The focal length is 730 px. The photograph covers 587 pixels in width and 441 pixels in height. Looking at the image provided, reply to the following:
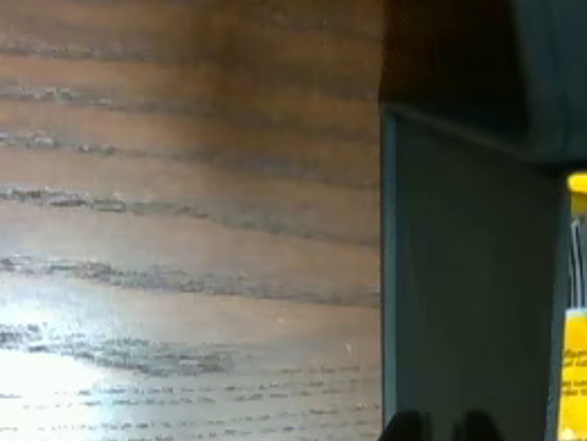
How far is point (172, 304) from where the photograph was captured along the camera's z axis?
0.17m

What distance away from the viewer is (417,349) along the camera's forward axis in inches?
6.19

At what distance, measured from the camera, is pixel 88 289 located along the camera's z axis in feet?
0.55

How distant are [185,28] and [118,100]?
0.066 ft

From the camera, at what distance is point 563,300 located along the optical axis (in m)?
0.09

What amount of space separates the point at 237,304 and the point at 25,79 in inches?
2.51

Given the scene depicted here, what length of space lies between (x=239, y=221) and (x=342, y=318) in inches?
1.34

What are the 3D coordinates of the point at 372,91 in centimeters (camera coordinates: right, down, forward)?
(1.8, -2.9, 16.3)

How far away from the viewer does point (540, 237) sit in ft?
0.32

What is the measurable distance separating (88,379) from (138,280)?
25mm

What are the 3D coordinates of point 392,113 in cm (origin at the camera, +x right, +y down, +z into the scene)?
(2.2, -2.4, 16.1)

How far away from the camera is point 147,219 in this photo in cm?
16.5

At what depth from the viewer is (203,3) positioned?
155 mm

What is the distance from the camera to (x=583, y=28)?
86mm

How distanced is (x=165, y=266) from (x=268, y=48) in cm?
5.2

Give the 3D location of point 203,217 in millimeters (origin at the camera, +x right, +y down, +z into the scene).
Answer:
(-19, -1, 166)

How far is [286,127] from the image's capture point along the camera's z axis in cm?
16.3
